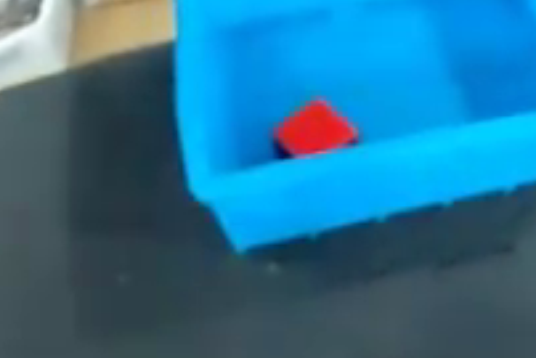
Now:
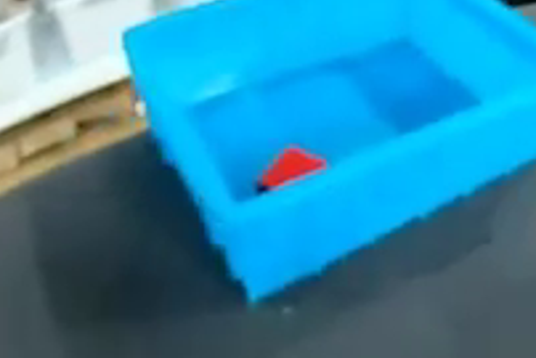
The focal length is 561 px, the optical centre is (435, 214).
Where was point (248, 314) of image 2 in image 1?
[236, 263]
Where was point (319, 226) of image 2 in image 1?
[315, 204]
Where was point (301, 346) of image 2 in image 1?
[273, 311]
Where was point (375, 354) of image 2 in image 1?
[340, 341]
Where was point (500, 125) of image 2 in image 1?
out of view
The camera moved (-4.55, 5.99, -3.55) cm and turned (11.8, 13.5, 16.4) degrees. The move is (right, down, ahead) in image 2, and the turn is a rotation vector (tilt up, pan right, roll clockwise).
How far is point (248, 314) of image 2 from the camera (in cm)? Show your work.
Match in image 1: (236, 263)
Lens distortion: too large to triangulate
Depth by eye ≈ 25.4 cm
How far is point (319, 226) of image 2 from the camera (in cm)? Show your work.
Match in image 1: (315, 204)
Lens distortion: small
With the camera's turn undone = (315, 204) rotated by (-11.8, -13.5, -16.4) degrees = (183, 383)
Parallax in y = 383 - 226 = 157 px
Pixels from centre = 383 - 214 = 169 px
Depth = (focal length * move down - pixels from centre * move ahead) / parallax = (561 * 5.99 - 169 * (-3.55)) / 157 = (3360.39 - (-599.95)) / 157 = 3960.34 / 157 = 25.2 cm
